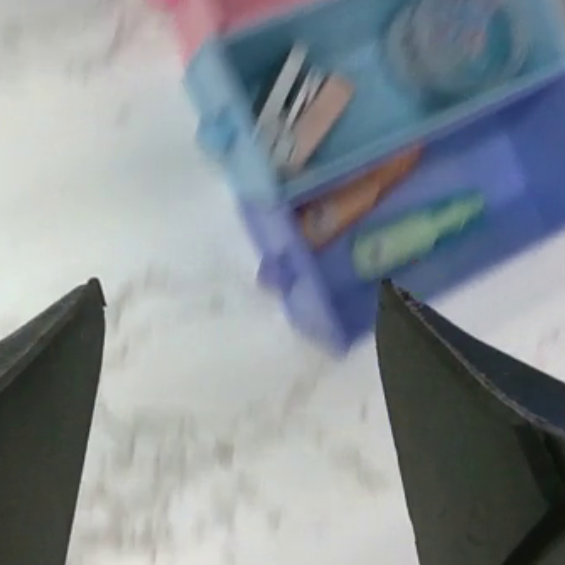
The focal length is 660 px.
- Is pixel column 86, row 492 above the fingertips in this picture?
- No.
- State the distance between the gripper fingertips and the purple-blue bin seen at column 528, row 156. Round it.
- 28cm.
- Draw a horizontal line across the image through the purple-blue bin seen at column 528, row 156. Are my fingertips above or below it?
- Below.
